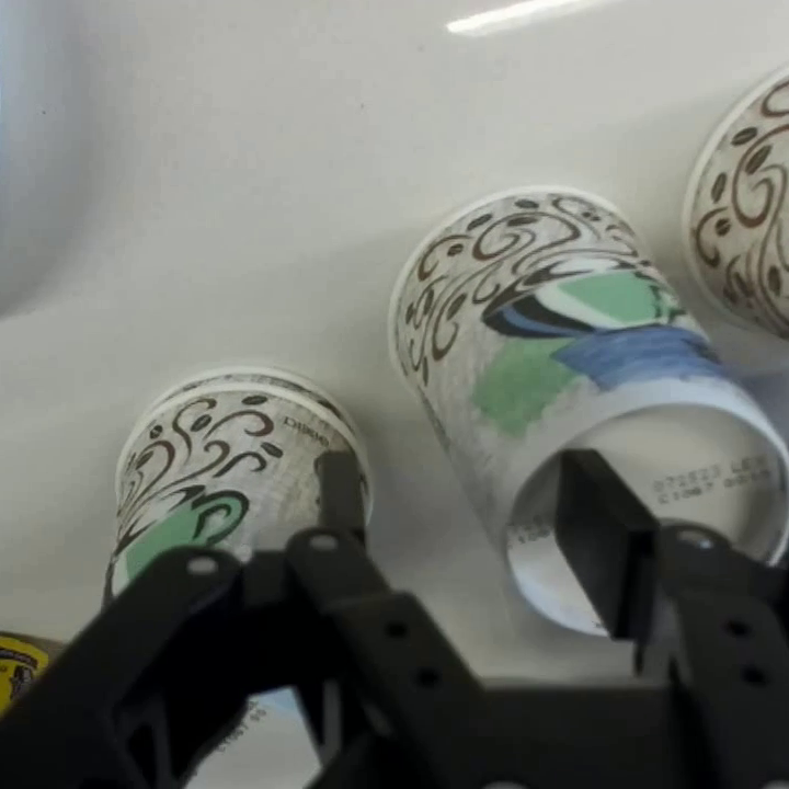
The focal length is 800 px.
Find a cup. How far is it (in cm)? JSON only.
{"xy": [552, 352], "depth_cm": 16.7}
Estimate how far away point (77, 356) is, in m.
0.269
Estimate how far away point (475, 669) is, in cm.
34.5
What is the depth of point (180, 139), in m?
0.236
